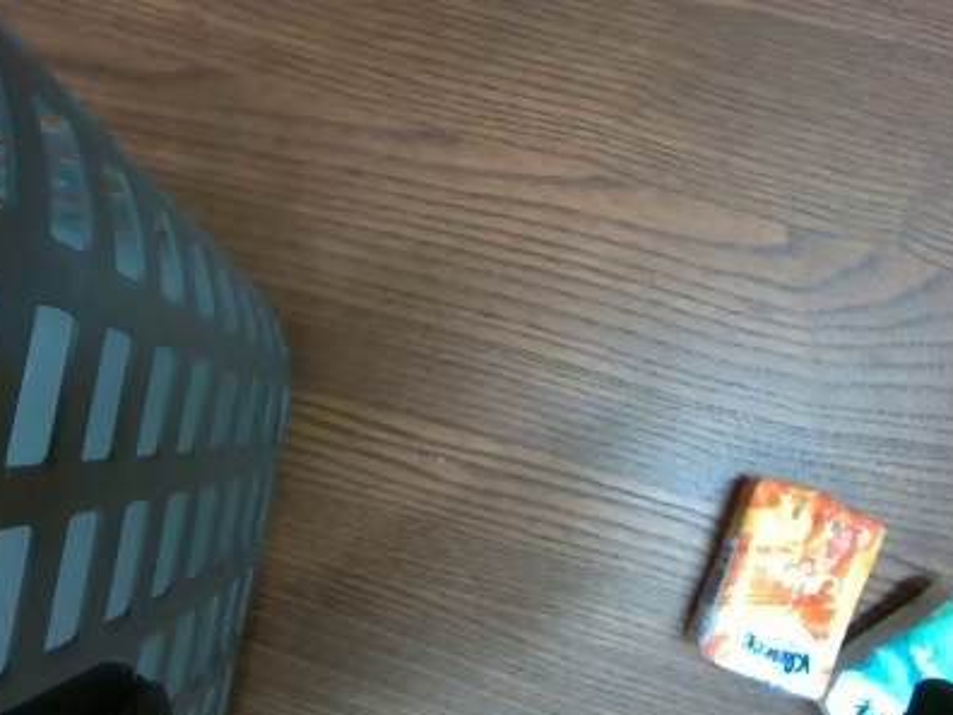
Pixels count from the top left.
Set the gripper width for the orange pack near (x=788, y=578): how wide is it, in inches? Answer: 2
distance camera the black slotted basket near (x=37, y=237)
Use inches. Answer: 5
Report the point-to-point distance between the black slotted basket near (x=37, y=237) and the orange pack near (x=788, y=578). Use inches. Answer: 11
